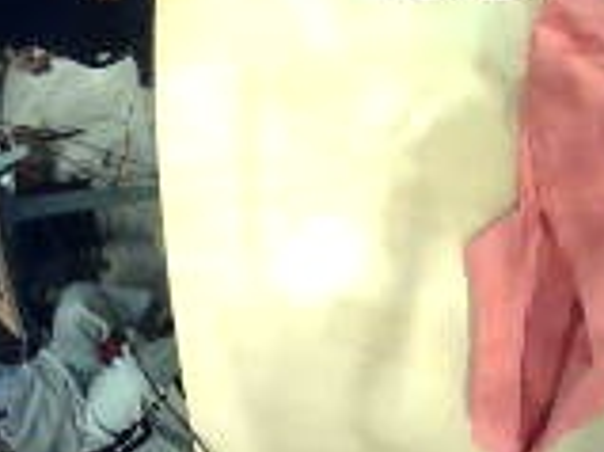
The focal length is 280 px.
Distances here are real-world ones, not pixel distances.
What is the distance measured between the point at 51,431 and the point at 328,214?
1.12 metres

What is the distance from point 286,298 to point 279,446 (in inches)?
7.32

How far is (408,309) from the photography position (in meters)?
0.20

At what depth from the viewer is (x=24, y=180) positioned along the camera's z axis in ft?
4.92

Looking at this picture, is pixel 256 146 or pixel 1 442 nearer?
pixel 256 146

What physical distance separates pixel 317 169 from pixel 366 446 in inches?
9.95

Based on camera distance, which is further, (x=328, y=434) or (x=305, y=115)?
(x=328, y=434)

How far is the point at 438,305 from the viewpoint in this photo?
192 mm

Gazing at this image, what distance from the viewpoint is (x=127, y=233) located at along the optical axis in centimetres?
146.5

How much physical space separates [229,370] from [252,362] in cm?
3.6

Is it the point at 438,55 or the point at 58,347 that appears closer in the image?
the point at 438,55

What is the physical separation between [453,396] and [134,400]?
37.02 inches

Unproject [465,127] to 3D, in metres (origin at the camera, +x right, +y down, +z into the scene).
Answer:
(0.107, -0.065, 0.173)

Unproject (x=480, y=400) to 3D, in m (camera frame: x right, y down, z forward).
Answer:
(0.136, 0.118, 0.168)

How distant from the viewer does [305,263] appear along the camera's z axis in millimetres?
226

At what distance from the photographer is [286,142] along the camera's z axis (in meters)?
0.22

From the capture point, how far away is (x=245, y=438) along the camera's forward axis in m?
0.28

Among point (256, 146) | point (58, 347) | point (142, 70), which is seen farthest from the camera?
point (142, 70)

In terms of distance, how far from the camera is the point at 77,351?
0.74 metres

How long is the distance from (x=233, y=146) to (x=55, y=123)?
2463mm

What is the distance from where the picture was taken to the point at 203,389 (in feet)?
0.96

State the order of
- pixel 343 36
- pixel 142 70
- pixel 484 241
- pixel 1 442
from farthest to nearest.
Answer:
pixel 142 70
pixel 1 442
pixel 343 36
pixel 484 241

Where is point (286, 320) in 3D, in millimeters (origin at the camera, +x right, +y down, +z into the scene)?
(-11, 82, 239)
